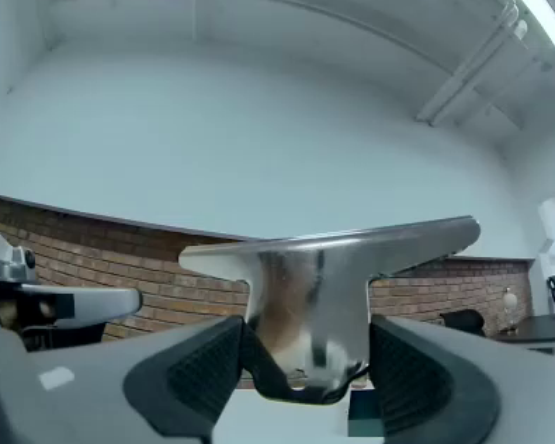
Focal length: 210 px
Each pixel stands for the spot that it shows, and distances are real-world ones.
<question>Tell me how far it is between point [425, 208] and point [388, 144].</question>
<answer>Somewhere around 58.7 cm.</answer>
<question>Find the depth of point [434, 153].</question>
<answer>Looks like 158.7 cm.</answer>
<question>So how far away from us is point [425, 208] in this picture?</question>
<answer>About 132.7 cm from the camera.</answer>
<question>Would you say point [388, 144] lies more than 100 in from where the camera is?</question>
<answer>no</answer>
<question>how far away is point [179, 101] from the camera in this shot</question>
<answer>Roughly 126.5 cm.</answer>
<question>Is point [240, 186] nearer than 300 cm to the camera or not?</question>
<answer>yes</answer>
